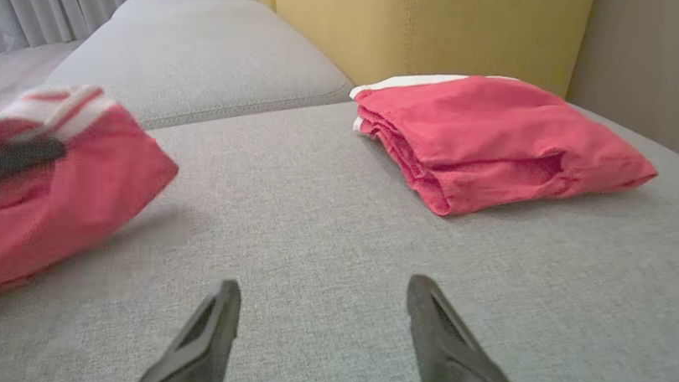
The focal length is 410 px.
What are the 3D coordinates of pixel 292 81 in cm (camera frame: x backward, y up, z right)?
(-66.8, 16.5, -7.2)

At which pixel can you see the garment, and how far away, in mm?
(32, 200), 209 mm

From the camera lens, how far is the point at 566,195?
10.61 inches

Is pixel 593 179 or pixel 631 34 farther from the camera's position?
pixel 631 34

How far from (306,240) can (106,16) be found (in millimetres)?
3749

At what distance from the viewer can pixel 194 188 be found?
295 mm

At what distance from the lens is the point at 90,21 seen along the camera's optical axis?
324.6 centimetres

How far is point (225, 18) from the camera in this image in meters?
1.111

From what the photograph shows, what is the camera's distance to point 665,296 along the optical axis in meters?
0.210

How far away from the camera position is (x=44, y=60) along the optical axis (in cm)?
269.7

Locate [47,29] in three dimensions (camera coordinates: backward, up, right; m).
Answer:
(-3.173, 1.214, -2.194)

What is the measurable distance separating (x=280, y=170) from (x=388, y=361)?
0.584ft

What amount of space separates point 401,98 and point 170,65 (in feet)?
1.684

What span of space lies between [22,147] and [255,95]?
442mm

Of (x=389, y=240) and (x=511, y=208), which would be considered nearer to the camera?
(x=389, y=240)

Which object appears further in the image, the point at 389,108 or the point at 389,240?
the point at 389,108

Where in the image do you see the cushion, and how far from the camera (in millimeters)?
[315, 220], 259 millimeters

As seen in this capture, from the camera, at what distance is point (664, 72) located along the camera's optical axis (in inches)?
22.43

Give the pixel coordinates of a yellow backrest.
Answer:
[418,0]

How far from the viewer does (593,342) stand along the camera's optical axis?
0.615 feet
